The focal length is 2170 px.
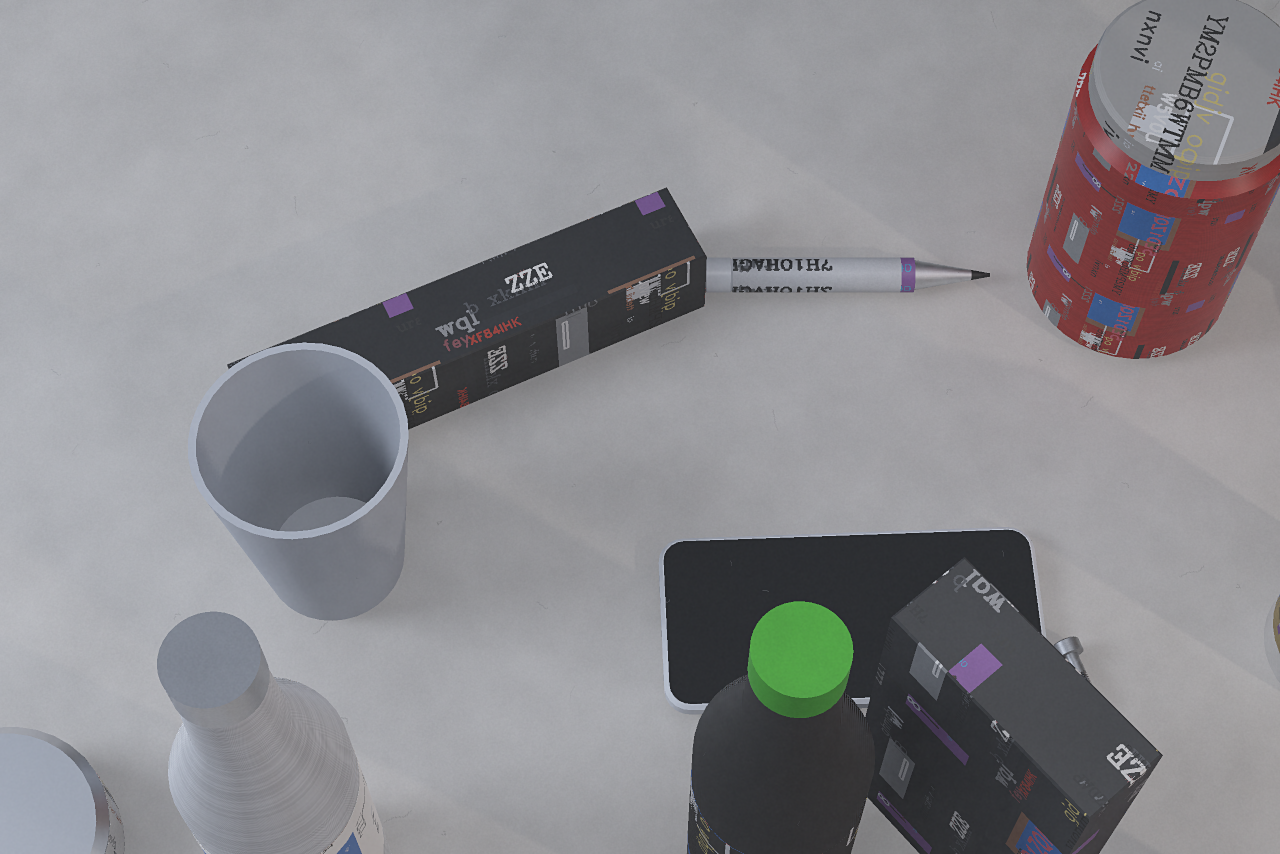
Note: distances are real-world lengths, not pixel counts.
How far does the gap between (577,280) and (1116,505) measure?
0.800 ft

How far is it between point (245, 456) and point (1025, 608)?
1.040 feet

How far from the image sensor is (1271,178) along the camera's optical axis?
2.704ft

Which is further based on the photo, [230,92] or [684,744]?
[230,92]

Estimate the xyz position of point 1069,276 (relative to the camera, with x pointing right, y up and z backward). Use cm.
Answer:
(17.9, 6.3, -90.3)

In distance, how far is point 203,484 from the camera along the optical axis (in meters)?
0.792

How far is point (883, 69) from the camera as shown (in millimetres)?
1008

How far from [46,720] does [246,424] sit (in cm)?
14.7

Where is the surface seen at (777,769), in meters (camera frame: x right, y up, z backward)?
(0.043, -0.106, -0.673)

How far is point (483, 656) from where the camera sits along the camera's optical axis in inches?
34.46

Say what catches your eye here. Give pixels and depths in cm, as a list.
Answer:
- jar (1160,176): 82.0 cm
- cup (308,473): 88.6 cm

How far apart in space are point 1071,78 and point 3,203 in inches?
19.34

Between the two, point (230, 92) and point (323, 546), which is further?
point (230, 92)

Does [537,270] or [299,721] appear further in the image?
[537,270]

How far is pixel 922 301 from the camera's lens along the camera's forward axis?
37.44 inches

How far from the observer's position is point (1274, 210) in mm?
972

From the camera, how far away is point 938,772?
2.493 feet

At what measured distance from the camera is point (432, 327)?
89.7 centimetres
